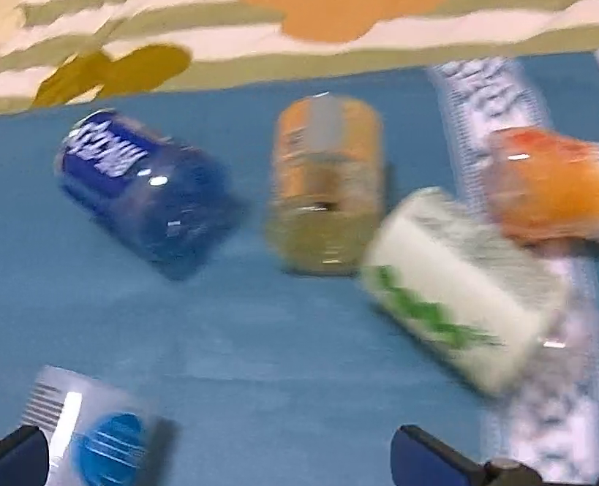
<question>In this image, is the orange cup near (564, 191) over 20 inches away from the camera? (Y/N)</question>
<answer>N</answer>
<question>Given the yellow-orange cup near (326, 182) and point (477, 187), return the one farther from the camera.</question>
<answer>point (477, 187)</answer>
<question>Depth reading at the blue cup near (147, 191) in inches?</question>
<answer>approximately 10.5 inches</answer>
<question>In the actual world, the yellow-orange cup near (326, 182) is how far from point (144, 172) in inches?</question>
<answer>approximately 3.6 inches</answer>
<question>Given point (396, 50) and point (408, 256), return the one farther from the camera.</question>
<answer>point (396, 50)</answer>
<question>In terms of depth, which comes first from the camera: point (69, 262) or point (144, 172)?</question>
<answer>point (144, 172)</answer>
